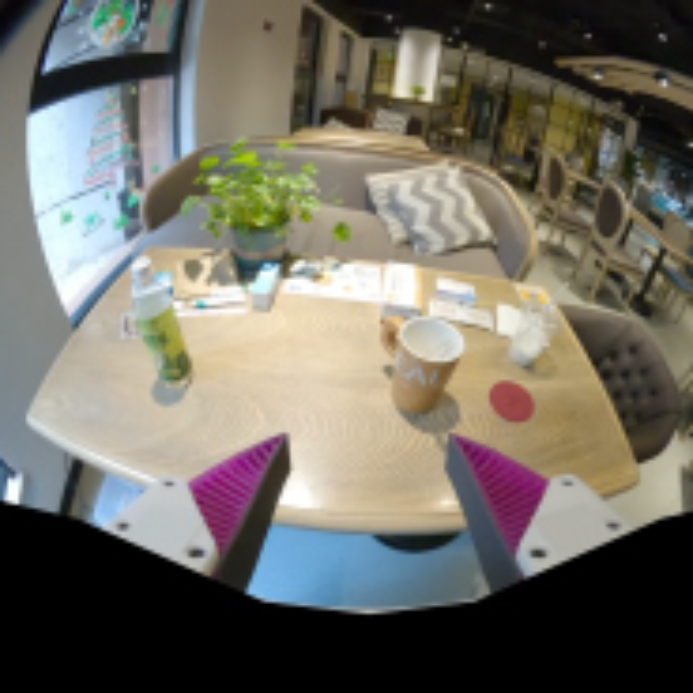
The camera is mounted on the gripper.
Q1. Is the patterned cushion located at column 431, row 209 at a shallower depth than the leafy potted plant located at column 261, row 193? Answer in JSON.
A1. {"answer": false}

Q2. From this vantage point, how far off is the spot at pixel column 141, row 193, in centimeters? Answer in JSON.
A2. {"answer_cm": 138.6}

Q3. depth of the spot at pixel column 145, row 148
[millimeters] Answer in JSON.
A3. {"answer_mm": 1282}

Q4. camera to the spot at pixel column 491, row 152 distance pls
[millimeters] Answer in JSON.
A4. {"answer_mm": 4860}

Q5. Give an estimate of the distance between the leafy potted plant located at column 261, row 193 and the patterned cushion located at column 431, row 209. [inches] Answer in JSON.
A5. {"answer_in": 36.7}

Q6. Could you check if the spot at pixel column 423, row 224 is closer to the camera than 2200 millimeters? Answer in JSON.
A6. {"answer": true}

